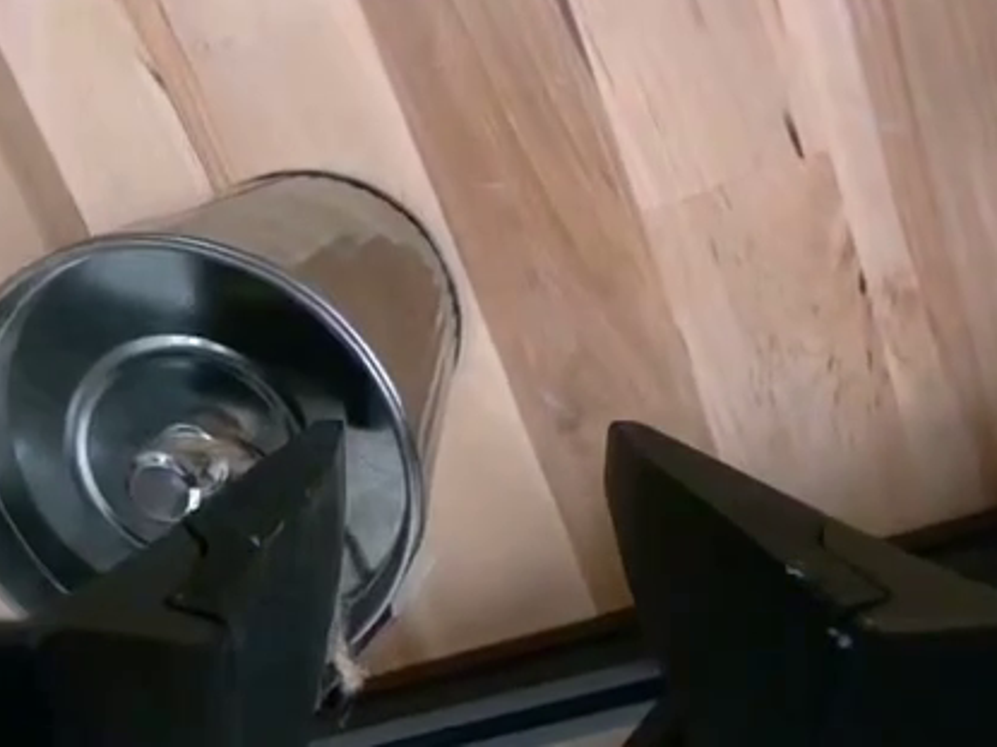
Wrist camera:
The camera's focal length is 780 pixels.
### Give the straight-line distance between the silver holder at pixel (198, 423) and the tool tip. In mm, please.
44 millimeters.

